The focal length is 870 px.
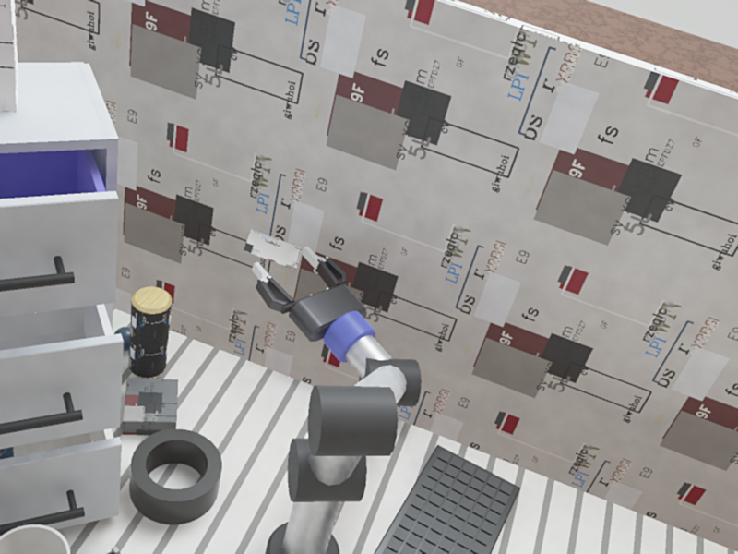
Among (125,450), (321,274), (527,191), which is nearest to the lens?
(125,450)

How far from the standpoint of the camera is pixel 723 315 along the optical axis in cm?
126.2

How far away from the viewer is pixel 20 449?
3.603 feet

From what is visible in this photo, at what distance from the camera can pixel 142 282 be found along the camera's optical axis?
159.0cm

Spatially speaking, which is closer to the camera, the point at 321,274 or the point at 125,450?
the point at 125,450

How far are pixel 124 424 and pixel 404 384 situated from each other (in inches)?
14.77

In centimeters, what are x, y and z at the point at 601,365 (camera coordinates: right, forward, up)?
(36.7, 137.8, -13.9)

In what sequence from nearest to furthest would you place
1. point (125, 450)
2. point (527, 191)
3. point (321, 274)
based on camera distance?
point (125, 450), point (527, 191), point (321, 274)

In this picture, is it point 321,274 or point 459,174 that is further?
point 321,274

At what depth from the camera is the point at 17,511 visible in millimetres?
976

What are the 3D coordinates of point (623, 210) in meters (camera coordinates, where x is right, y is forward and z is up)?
(0.354, 1.219, 0.092)

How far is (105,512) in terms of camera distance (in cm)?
104.2

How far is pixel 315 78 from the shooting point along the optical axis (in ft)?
4.10

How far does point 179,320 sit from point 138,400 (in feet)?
1.47

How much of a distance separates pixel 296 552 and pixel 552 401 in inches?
23.48

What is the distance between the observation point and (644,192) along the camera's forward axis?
47.01 inches

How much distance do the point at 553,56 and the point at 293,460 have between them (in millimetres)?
607

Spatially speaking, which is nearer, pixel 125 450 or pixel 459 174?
pixel 125 450

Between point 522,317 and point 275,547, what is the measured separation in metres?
0.55

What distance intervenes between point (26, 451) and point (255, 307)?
0.53 metres

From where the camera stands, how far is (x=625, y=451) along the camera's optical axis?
1462 mm

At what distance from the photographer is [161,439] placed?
111.3 centimetres

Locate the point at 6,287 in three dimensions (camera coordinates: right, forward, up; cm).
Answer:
(-33.0, 79.7, -1.0)
